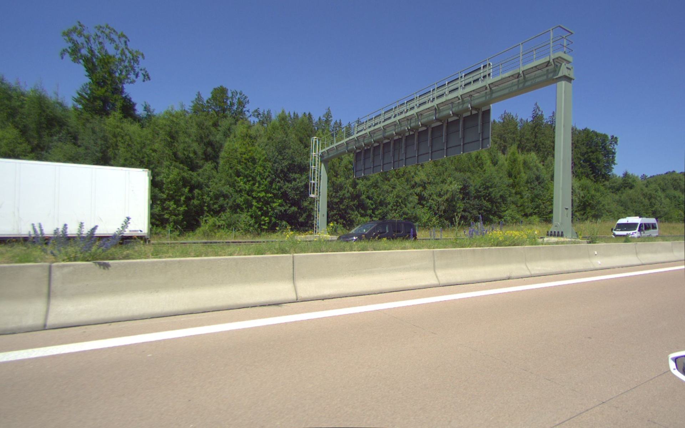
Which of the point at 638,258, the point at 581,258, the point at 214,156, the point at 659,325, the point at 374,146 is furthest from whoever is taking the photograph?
the point at 214,156

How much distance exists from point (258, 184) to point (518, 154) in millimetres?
51436

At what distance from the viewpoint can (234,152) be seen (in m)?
38.4

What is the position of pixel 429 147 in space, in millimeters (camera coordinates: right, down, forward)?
(4881, -3841, 20278)

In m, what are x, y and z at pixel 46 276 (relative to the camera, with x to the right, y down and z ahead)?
(-4.02, 0.78, 4.73)

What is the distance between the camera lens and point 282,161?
123 feet

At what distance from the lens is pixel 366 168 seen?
25.8 m

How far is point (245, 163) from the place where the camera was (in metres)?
37.3

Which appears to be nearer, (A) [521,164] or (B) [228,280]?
(B) [228,280]

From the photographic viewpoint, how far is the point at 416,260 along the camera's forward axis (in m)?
8.02

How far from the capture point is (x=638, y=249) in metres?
13.9

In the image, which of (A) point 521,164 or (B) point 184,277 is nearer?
(B) point 184,277

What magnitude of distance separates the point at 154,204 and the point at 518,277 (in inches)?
588

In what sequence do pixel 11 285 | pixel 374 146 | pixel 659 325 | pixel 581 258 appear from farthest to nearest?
pixel 374 146 > pixel 581 258 > pixel 659 325 > pixel 11 285

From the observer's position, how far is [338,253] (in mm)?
6981

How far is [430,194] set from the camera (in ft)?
157

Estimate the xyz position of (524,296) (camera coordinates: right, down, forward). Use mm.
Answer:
(3513, 1494, 6858)

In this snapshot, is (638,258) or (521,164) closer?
(638,258)

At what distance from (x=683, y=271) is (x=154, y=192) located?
19.9m

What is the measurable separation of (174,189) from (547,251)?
15310mm

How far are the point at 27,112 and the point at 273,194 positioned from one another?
22687 mm

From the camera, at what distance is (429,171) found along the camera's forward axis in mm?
50555

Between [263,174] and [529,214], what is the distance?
43729 mm
